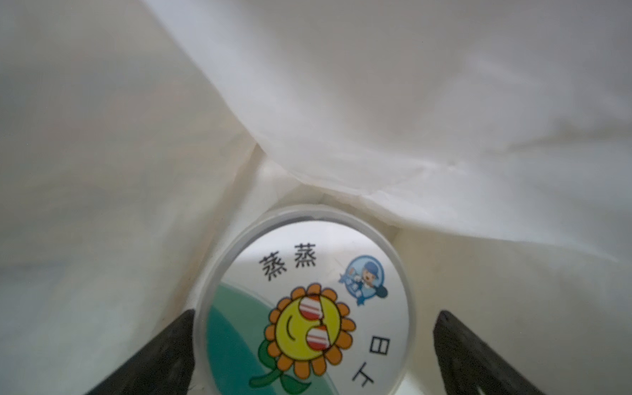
Prompt: Say which is more distant from the camera: point [281, 237] or point [592, 353].
Response: Point [592, 353].

Prompt: From this vantage point, how far off is point [285, 280]?
Response: 8.9 cm.

Prompt: How far into the scene is point [156, 357], counting from the camera?
Response: 7.2 cm.

Prompt: Let me know the depth of point [298, 285].
Response: 9.0 cm.

